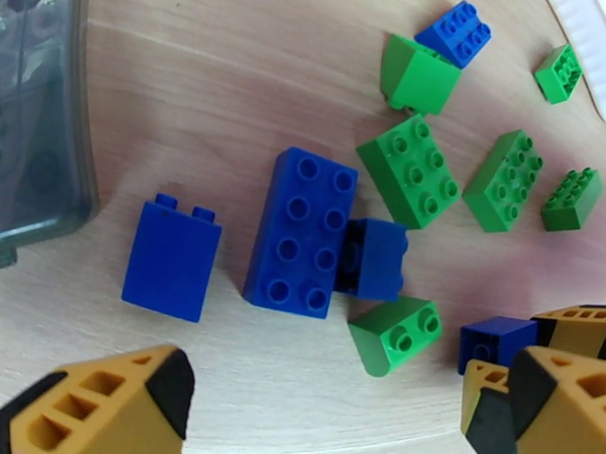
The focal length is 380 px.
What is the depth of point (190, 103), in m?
0.15
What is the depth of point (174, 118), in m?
0.14
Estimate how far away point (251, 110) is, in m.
0.16
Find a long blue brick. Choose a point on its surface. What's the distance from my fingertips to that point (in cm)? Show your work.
Where the fingertips would meet: pixel (356, 374), depth ≈ 9.0 cm
Long blue brick: pixel (303, 231), depth ≈ 14.5 cm
Forward = object depth - fingertip depth = 14.5 - 9.0 = 5.5 cm
Right of the fingertips ≈ -2.0 cm
Down from the fingertips ≈ -3.2 cm
Distance = √(forward² + right² + down²) = √(5.5² + (-2.0)² + (-3.2)²) = 6.7 cm
